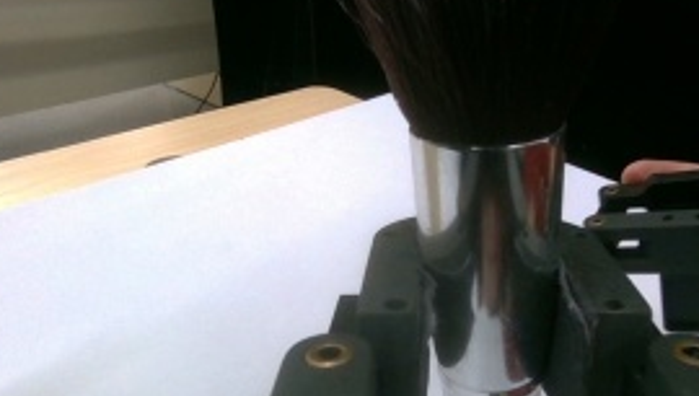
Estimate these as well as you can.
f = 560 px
point (438, 317) z distance from camera - 89 mm
deeper of point (172, 293) and point (653, 174) - point (172, 293)
point (332, 107) depth estimate - 613 mm
point (330, 120) camera range - 535 mm
depth at point (327, 319) - 300 mm
point (24, 66) depth value - 1429 mm
